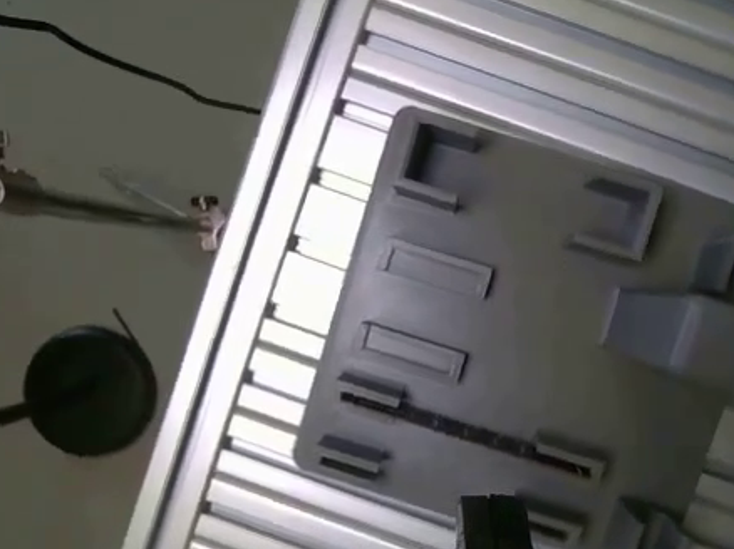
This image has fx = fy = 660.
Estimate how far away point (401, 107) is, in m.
0.354
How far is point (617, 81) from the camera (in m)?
0.355
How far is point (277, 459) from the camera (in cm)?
37.3
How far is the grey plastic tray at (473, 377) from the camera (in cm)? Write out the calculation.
True size ≈ 21.7 cm
Edge pixels: (345, 284), (727, 399)
Apparent size = √((727 - 345)² + (399 - 284)²) = 399 px
Distance from the camera = focal length × true size / apparent size = 660 × 21.7 / 399 = 35.9 cm
